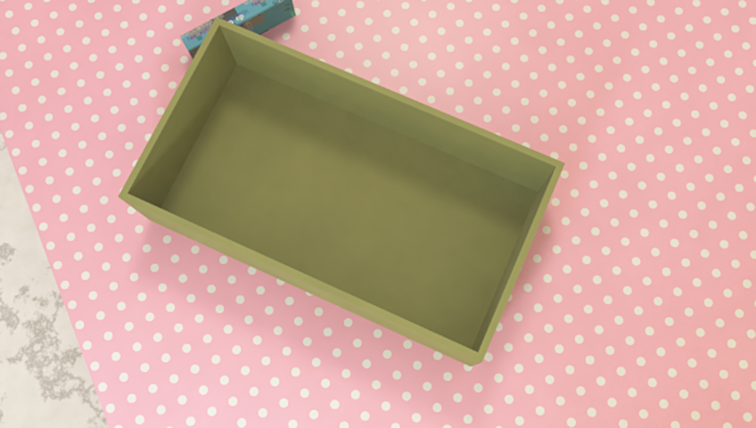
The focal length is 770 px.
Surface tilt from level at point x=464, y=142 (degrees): 90
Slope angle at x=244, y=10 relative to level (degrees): 0
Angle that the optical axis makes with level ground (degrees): 77
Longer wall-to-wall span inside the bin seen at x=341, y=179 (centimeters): 25.2
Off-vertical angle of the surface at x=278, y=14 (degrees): 0
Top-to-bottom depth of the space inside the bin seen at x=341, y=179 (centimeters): 6.5
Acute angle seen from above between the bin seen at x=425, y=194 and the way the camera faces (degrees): 62
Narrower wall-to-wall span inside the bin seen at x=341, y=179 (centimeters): 13.3
